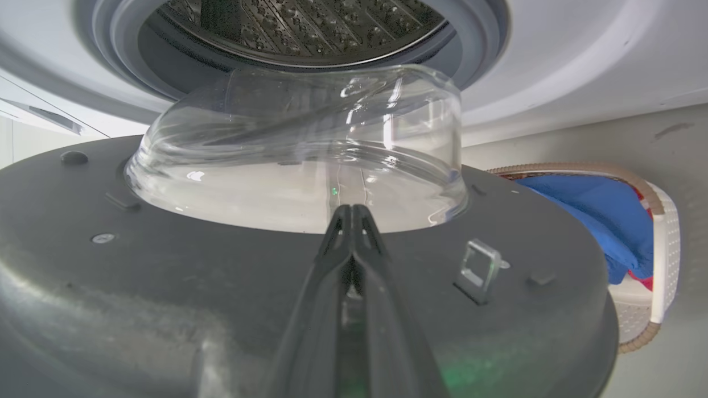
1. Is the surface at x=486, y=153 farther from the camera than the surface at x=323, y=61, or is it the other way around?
the surface at x=486, y=153
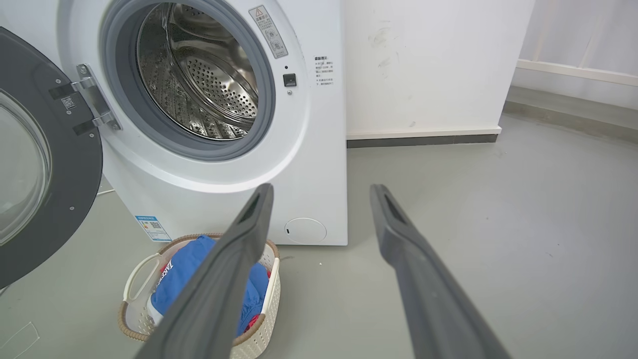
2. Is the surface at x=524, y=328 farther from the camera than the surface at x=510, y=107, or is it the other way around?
the surface at x=510, y=107
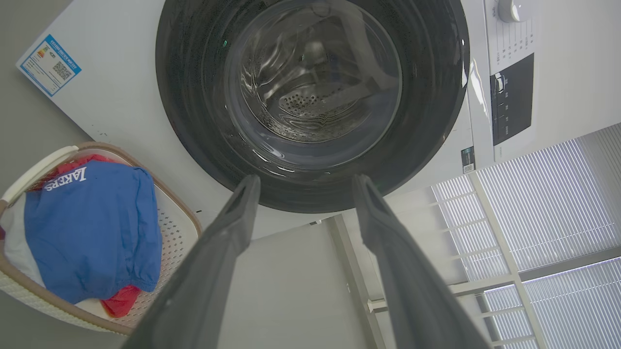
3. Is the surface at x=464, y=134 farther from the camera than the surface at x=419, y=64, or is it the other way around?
the surface at x=464, y=134
